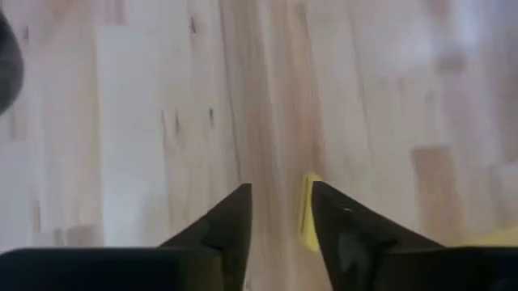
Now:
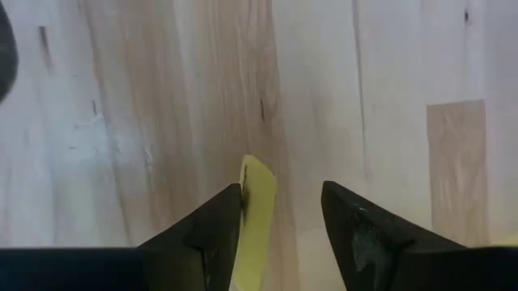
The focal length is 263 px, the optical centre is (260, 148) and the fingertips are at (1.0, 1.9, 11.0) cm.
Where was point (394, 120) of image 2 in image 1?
[390, 158]
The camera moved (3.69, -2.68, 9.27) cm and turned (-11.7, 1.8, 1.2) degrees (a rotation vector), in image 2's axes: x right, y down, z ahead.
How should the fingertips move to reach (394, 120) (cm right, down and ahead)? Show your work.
In image 1: (390, 158)
Lens distortion: small, but there's too little parallax to triangulate reliably
Depth by eye: about 14.4 cm
Right of the camera = (x - centre x) * depth / focal length = (394 - 260) * 14.4 / 263 = 7.3 cm
Down from the camera = (y - centre y) * depth / focal length = (120 - 148) * 14.4 / 263 = -1.5 cm
From the fingertips = (right, down, depth) - fingertips = (7.3, -1.5, 14.4) - (1.0, 1.9, 11.0) = (6.3, -3.4, 3.4) cm
Between the fingers? no
